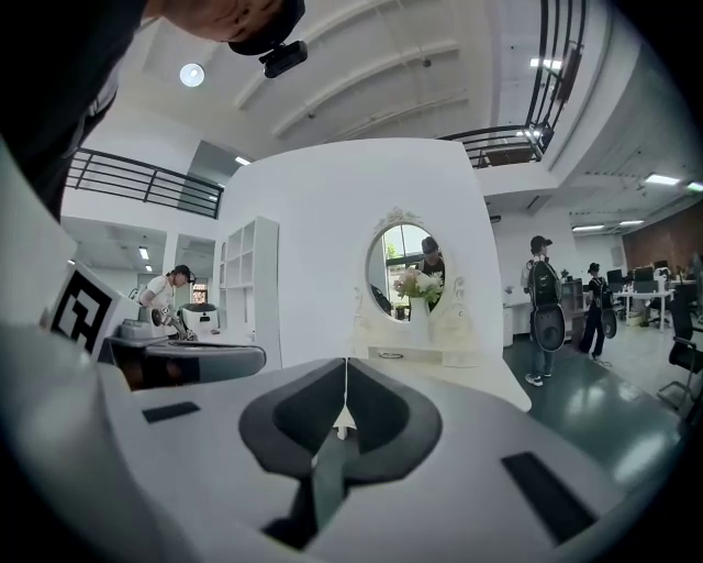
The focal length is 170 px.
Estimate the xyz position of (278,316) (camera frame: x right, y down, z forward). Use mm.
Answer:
(-695, 359, 1485)

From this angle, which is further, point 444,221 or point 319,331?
point 319,331

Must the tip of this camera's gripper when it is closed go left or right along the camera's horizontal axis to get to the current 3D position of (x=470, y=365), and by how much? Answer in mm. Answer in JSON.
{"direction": "right", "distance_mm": 527}

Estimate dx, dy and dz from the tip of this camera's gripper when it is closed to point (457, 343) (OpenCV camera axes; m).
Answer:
(0.544, 0.278, 0.623)

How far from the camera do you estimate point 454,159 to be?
794 millimetres

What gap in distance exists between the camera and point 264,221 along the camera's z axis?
1.427m

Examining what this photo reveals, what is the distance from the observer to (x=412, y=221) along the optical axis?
88.0cm

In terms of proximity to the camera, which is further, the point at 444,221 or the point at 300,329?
the point at 300,329

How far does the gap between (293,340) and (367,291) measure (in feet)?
2.759

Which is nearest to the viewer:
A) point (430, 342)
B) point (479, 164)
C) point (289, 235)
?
point (430, 342)

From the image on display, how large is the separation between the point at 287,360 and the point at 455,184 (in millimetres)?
1870

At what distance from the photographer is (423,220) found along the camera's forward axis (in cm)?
86.0

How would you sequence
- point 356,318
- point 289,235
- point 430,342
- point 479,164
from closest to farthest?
point 430,342
point 356,318
point 289,235
point 479,164

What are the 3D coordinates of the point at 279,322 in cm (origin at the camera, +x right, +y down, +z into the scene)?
(-68.3, 42.1, 147.6)

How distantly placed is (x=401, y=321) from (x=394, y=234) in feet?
1.674

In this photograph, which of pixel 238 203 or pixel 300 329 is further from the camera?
pixel 238 203

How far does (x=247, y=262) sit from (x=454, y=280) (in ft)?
5.589

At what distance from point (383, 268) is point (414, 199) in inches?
17.78

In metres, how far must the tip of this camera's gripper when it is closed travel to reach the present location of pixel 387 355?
0.864

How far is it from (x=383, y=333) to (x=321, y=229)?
884 millimetres

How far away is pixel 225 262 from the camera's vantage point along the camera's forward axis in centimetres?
167.3

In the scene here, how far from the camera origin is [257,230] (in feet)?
4.474

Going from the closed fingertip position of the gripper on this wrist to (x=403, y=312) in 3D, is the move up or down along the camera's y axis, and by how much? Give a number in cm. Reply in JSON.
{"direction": "down", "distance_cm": 14.2}

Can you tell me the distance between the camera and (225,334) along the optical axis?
1.475m

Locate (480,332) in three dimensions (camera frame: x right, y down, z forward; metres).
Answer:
(0.643, 0.271, 0.686)

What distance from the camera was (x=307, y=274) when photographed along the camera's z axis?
4.286ft

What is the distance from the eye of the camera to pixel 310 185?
1.373 metres
